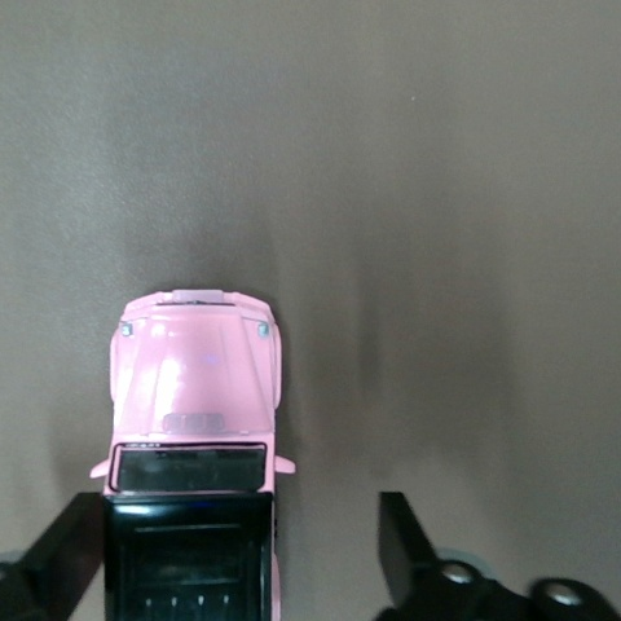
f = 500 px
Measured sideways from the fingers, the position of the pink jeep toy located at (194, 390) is 0.01 m left.
